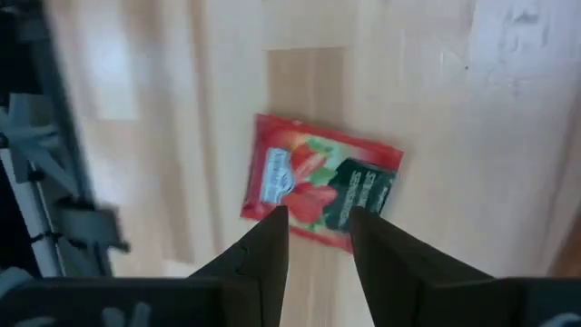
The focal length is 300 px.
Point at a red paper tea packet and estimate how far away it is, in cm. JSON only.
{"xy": [323, 172], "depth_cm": 14.4}
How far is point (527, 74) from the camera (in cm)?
11.2
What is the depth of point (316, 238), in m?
0.159
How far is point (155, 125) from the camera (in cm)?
17.3
